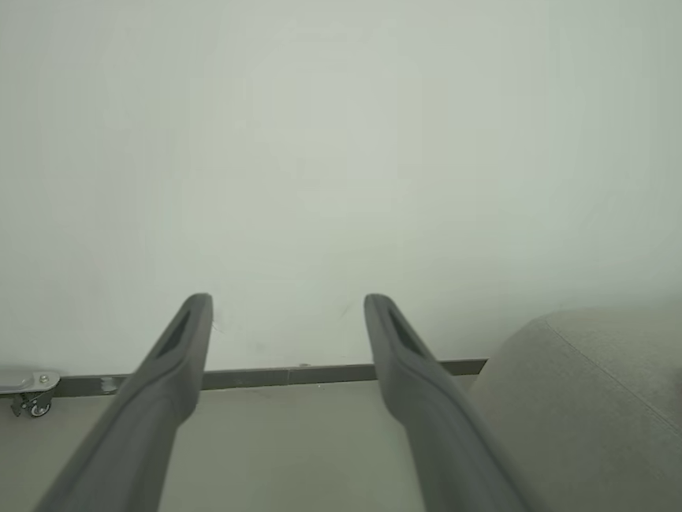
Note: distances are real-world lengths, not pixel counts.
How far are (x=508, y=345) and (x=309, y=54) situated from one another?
1.826 ft

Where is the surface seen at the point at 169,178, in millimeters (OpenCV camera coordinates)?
(-278, -126, 600)

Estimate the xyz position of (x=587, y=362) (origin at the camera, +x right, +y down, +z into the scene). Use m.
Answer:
(0.320, 0.139, 0.537)

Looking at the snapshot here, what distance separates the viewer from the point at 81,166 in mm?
550

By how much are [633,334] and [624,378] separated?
0.095 meters

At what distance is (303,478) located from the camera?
0.667 metres

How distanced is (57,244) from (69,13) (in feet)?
1.141

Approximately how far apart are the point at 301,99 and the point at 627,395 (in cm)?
58.9

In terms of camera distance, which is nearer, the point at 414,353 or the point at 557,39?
the point at 414,353

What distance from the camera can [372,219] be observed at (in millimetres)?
745

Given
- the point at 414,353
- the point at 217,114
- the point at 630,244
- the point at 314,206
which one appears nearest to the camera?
the point at 414,353

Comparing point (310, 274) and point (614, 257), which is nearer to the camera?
point (310, 274)

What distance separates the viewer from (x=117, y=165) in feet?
1.857

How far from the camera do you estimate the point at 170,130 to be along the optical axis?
56.9cm

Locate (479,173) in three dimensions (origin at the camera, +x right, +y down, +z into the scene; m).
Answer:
(0.262, -0.157, 0.766)

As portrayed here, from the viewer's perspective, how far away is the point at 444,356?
3.196 feet

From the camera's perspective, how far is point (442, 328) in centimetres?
93.2

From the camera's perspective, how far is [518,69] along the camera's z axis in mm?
689

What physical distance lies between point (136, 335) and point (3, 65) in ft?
1.600

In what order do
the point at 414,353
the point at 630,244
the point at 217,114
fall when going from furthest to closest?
the point at 630,244 > the point at 217,114 > the point at 414,353

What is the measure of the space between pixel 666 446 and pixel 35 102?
0.893 m

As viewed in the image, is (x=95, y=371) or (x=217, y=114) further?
(x=95, y=371)

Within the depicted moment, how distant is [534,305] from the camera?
0.984m
